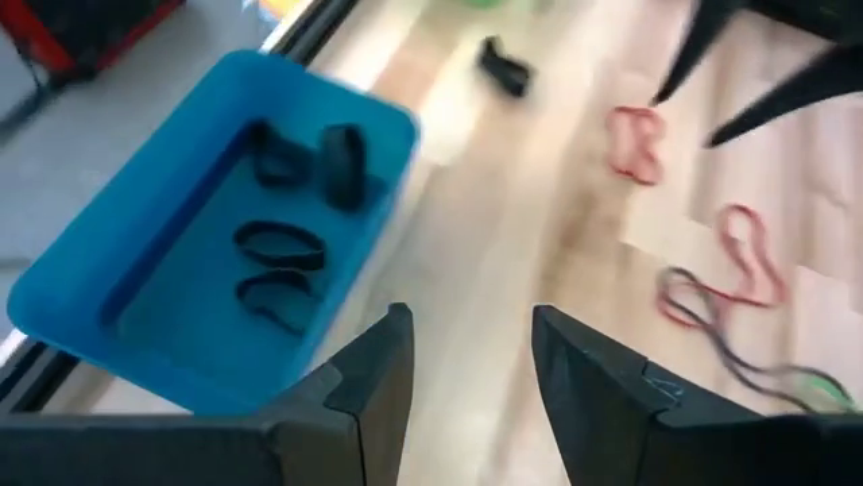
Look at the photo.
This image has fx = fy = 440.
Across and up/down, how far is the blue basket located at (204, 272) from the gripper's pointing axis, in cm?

Left by 15.1cm, down by 4.9cm.

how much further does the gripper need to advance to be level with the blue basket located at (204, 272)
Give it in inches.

5.7in.

